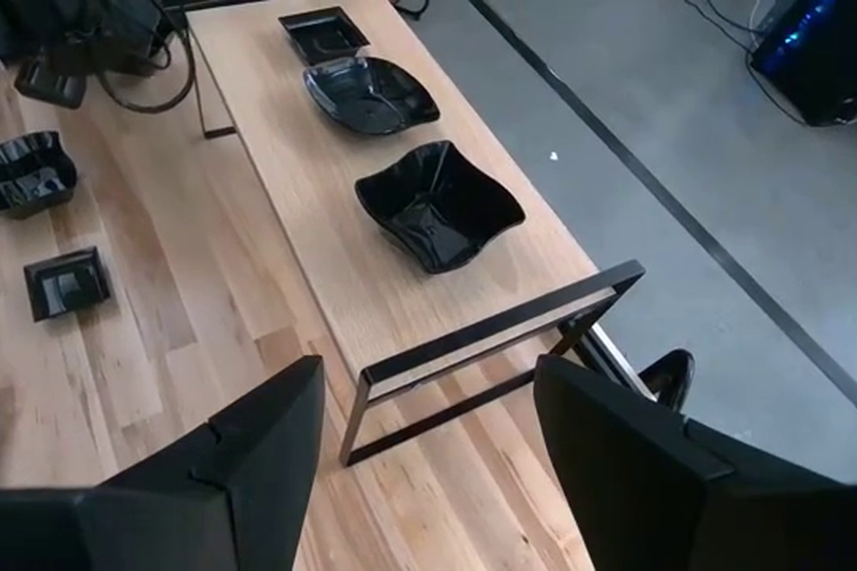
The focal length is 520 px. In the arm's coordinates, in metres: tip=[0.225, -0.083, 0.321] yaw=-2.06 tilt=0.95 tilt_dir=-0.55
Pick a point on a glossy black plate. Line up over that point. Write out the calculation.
Glossy black plate: at (437, 203)
Going straight down, the gripper lands at: (367, 554)
Gap right in the image: about 0.037 m
Gap up in the image: about 0.205 m
Image right, in the arm's axes = (cos(yaw), sin(yaw)) = (cos(-2.06), sin(-2.06)) = (-0.470, -0.883)
Image up, in the arm's axes = (-sin(yaw), cos(yaw)) = (0.883, -0.470)
Move = gap right * image right + gap up * image up = 0.037 * (-0.470, -0.883) + 0.205 * (0.883, -0.470) = (0.164, -0.129) m
Goal = tip + move = (0.225, -0.083) + (0.164, -0.129) = (0.389, -0.212) m
Length of the move = sqrt(0.164^2 + (-0.129)^2) = 0.209 m
Lined up already (within 0.02 m)? 0.209 >= 0.02, so no
